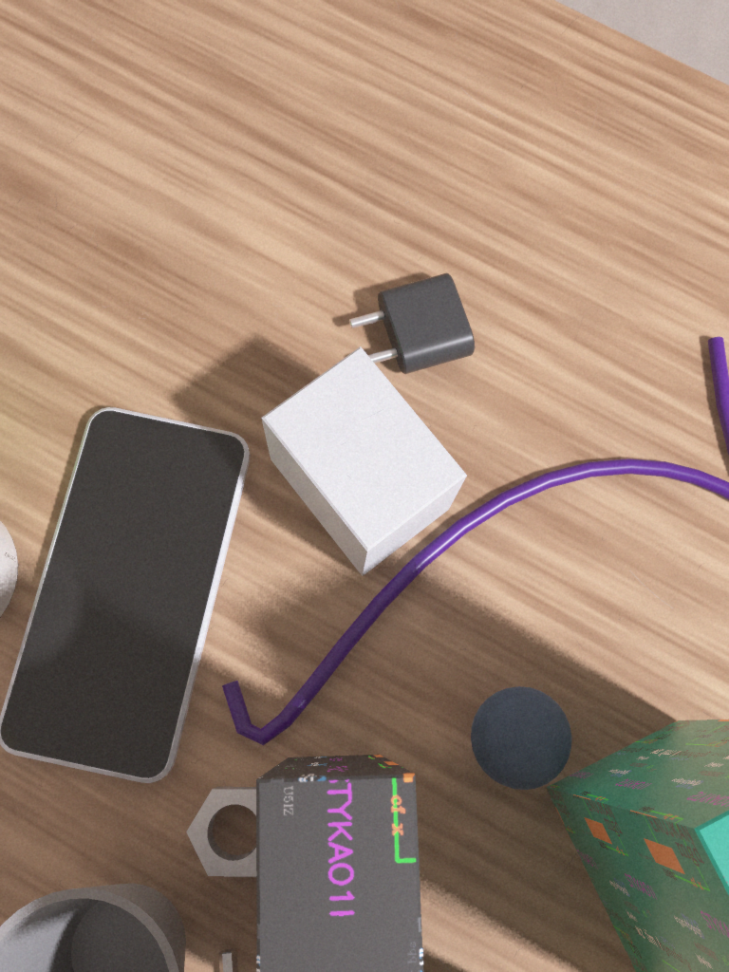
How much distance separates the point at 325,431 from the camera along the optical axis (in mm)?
368

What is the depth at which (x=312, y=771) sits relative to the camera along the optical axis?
0.852 ft

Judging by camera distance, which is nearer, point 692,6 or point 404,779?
point 404,779

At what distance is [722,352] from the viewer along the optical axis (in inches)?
17.34

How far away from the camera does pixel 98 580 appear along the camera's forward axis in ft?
1.324

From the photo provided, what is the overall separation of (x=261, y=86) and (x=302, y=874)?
0.385 m

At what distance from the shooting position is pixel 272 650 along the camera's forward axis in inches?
16.03

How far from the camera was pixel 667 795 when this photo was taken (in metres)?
0.281

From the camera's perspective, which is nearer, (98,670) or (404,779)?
(404,779)

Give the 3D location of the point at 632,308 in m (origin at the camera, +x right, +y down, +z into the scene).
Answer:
(0.126, -0.083, 0.452)

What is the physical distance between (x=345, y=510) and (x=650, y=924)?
0.579ft

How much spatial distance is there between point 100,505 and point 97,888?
0.525 ft

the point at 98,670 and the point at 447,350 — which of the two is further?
the point at 447,350

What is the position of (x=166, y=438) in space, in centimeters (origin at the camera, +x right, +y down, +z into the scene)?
(-8.7, -2.1, 42.0)

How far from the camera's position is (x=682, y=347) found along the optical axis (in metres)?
0.448

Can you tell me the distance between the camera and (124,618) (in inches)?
15.76

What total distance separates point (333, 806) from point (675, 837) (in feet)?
0.313
